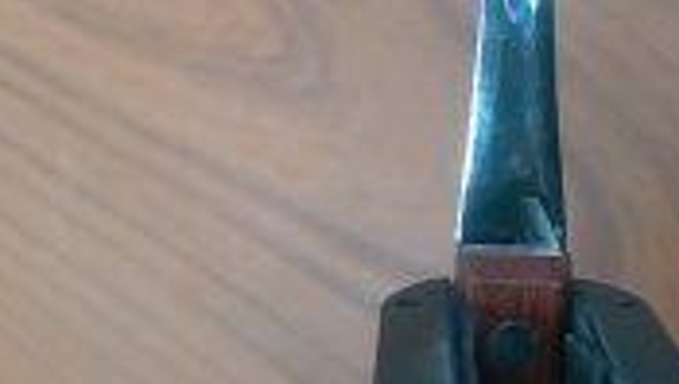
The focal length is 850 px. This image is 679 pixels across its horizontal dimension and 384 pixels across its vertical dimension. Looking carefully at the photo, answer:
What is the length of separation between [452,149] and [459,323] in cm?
6.8

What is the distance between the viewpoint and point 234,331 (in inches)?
6.92

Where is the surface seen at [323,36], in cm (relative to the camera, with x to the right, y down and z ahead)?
(-0.2, -2.9, 16.8)

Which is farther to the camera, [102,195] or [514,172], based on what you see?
[102,195]

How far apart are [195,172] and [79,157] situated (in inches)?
1.12

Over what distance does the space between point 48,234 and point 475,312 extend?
0.414 ft

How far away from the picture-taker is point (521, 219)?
0.10 metres

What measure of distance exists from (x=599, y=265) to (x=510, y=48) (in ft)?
0.22

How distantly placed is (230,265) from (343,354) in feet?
0.10

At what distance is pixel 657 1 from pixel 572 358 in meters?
0.08

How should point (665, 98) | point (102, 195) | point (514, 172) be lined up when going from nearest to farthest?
point (514, 172) < point (665, 98) < point (102, 195)

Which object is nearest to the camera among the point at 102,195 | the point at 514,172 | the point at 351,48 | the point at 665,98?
the point at 514,172

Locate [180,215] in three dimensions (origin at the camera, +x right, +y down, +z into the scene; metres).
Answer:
(-0.032, 0.005, 0.180)

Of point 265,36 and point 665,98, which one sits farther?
point 265,36

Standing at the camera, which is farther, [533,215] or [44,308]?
[44,308]

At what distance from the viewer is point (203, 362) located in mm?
178

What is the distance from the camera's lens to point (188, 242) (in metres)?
0.18

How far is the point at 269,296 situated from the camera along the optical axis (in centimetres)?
17.3

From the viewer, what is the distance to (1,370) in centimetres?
19.8

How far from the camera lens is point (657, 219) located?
14.3 centimetres

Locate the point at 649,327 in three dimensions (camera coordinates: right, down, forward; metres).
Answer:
(0.034, 0.015, 0.089)

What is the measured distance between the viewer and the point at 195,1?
0.18 metres

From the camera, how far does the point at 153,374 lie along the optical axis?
18.3 centimetres
